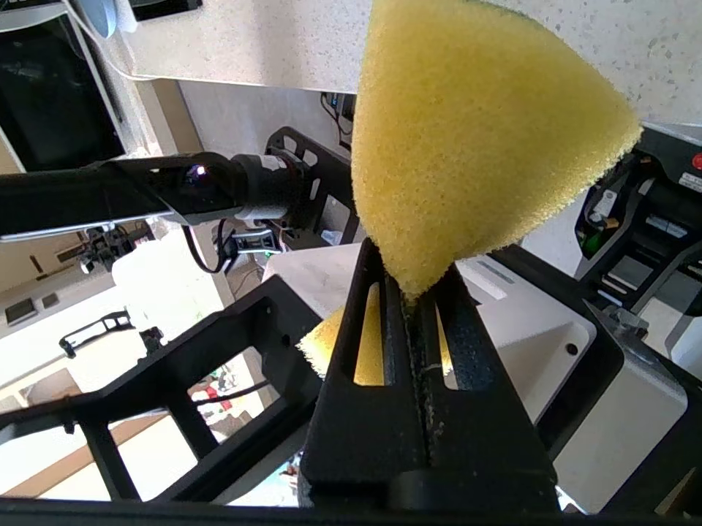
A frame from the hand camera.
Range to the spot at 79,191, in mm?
Looks like 472 mm.

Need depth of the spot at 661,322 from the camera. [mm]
It's 1054 mm away.

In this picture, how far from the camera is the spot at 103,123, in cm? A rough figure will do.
134 cm from the camera.

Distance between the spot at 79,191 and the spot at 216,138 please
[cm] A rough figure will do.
Just about 291 cm.

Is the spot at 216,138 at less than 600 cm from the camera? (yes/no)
Yes.

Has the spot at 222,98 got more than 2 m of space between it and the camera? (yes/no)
Yes.

